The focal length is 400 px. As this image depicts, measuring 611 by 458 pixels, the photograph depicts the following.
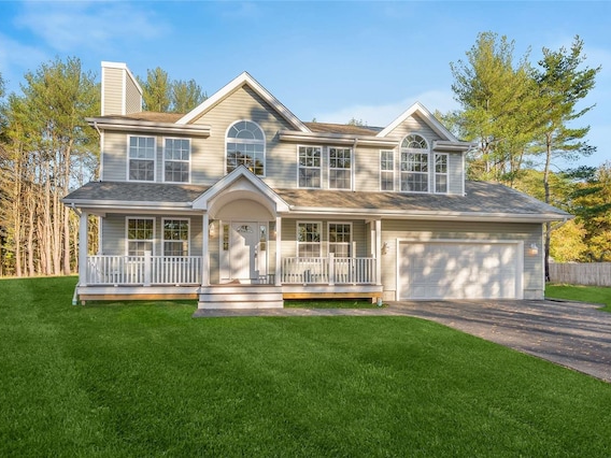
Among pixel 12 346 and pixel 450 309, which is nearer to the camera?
pixel 12 346

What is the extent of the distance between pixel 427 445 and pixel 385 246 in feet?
34.0

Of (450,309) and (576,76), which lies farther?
(576,76)

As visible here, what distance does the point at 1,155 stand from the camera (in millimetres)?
25697

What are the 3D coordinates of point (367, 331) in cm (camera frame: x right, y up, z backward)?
(123, -204, -783)

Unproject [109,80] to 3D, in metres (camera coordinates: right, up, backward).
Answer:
(-7.51, 5.70, -15.24)

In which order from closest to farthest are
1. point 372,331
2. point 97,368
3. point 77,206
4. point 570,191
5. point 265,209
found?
point 97,368
point 372,331
point 77,206
point 265,209
point 570,191

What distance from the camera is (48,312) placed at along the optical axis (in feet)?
32.1

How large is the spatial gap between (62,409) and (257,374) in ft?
7.14

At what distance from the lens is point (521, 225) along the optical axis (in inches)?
573

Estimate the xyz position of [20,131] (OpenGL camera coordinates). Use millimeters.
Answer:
(-17628, 6033, -24748)

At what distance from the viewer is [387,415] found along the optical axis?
13.3ft

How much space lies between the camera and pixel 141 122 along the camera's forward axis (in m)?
13.2

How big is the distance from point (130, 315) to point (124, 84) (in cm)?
1020

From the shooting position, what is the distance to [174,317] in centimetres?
891

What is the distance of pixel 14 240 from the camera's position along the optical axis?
2951 cm

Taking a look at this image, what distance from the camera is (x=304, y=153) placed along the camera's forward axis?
1447 cm

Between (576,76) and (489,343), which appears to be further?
(576,76)

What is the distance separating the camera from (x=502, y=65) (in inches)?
1028

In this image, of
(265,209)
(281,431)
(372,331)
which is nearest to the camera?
(281,431)

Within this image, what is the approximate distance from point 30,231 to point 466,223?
28.5m

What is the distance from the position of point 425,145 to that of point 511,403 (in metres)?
12.1

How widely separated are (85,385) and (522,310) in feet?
38.2
